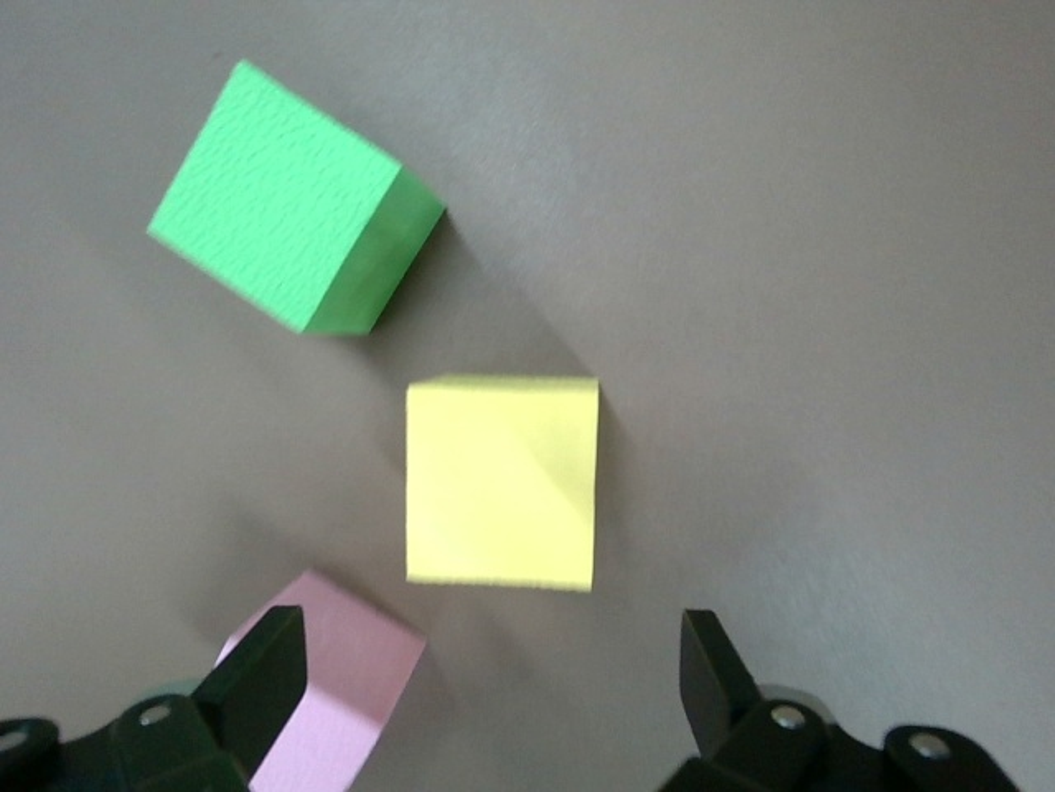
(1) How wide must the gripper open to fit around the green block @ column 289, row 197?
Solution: 8.1 centimeters
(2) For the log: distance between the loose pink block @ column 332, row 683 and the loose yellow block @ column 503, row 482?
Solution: 9.7 centimeters
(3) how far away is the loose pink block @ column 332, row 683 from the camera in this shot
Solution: 22.1 centimeters
